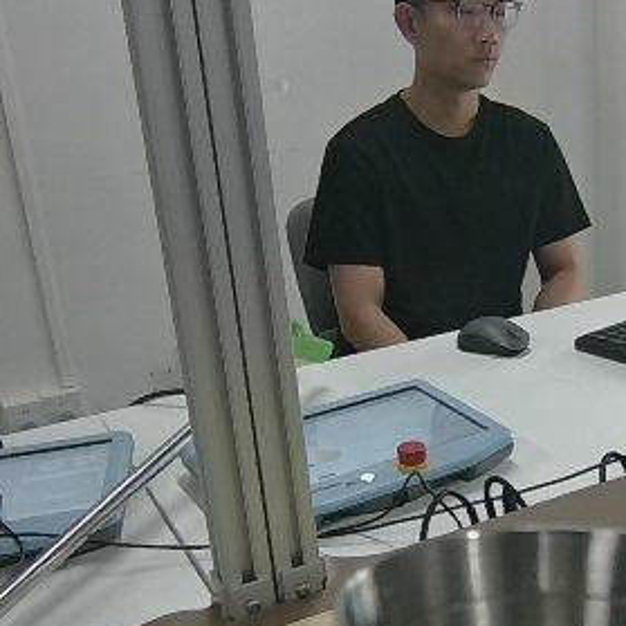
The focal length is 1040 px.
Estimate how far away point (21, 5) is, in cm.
218.8
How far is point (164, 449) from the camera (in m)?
1.01
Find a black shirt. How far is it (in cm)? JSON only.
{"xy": [447, 212], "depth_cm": 180.9}
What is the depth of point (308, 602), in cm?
65.0
